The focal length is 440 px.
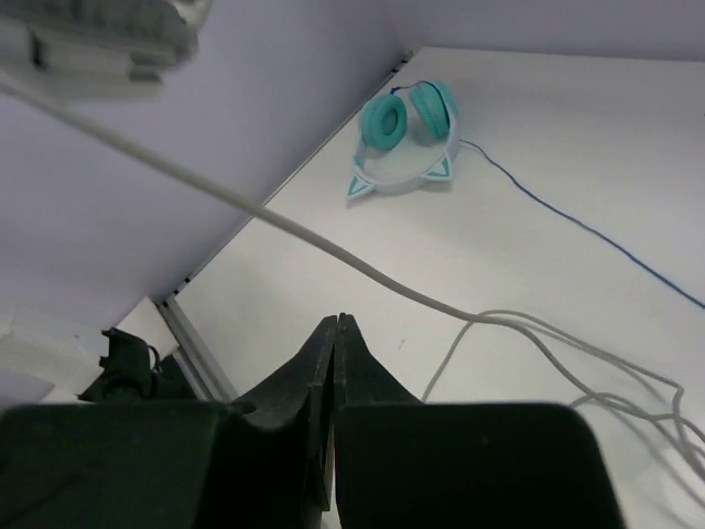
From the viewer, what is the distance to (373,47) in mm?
884

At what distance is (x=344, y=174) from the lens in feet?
2.44

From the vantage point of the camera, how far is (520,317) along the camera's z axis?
0.45 meters

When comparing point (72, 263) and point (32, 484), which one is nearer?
point (32, 484)

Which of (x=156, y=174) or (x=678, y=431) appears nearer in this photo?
(x=678, y=431)

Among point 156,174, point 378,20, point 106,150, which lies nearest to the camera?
point 106,150

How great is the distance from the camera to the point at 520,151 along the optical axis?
22.98 inches

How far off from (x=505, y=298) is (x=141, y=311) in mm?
636

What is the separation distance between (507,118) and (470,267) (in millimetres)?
264

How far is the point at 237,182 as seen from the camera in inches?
32.60

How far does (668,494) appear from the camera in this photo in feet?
1.04

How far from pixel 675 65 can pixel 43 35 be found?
0.68 metres

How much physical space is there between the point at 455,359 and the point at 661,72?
458 millimetres

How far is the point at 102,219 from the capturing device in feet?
2.36

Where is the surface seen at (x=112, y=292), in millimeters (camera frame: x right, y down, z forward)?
(-433, 45, 774)

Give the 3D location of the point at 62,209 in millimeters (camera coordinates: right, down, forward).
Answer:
(-460, -91, 678)

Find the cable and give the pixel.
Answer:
(364, 268)

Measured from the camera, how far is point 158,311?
0.76 m
